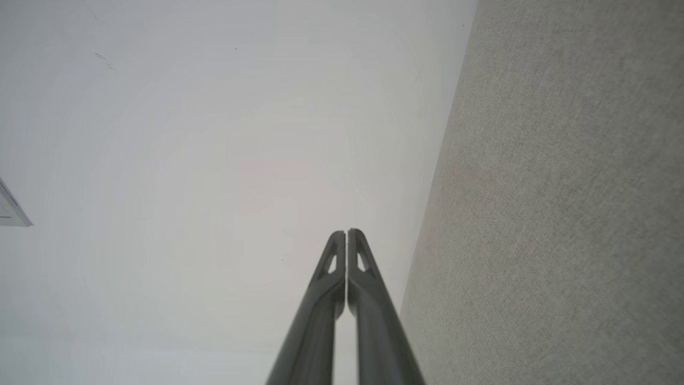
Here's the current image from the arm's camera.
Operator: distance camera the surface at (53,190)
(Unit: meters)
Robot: The surface at (53,190) sits about 0.520 meters away.
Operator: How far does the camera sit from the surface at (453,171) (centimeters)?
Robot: Roughly 32.6 centimeters from the viewpoint.
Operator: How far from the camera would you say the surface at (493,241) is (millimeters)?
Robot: Close to 230 millimeters.
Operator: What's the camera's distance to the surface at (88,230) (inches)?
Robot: The depth is 22.1 inches.
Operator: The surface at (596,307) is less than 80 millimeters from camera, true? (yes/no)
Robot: No.
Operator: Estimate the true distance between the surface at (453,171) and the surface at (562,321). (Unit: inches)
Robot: The distance is about 7.8 inches.
